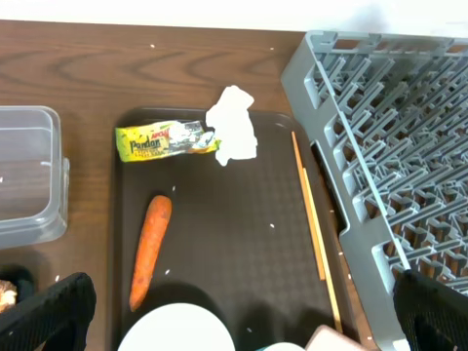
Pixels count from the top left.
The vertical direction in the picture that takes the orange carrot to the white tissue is up.
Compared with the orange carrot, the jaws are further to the right in the image.
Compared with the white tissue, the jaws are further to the right in the image.
